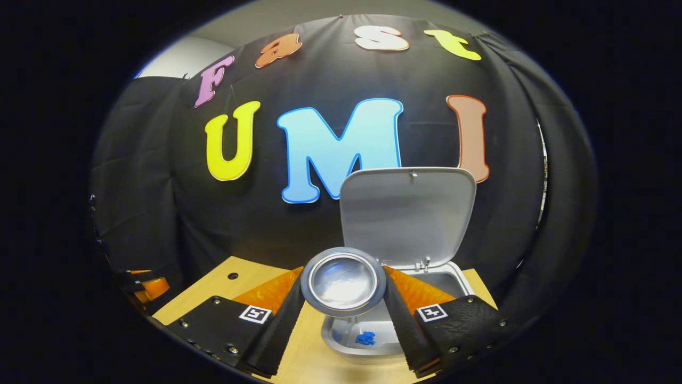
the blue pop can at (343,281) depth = 0.109 metres
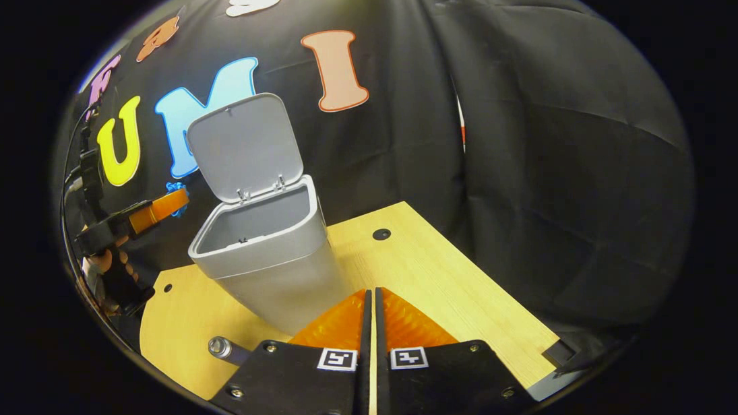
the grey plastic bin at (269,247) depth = 0.234 metres
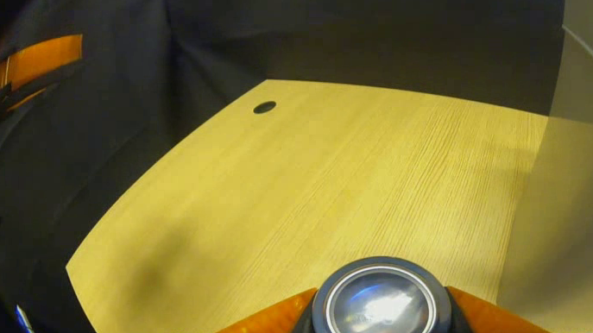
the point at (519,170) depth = 0.296 metres
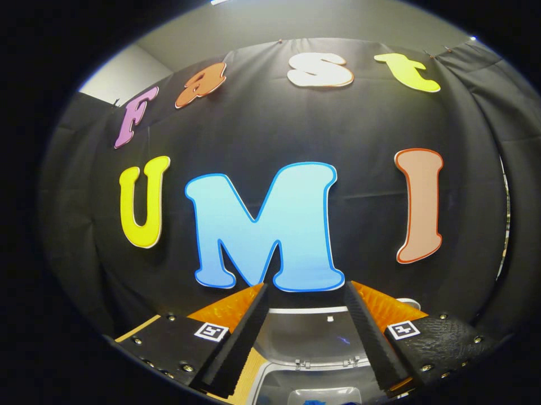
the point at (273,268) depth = 0.370 metres
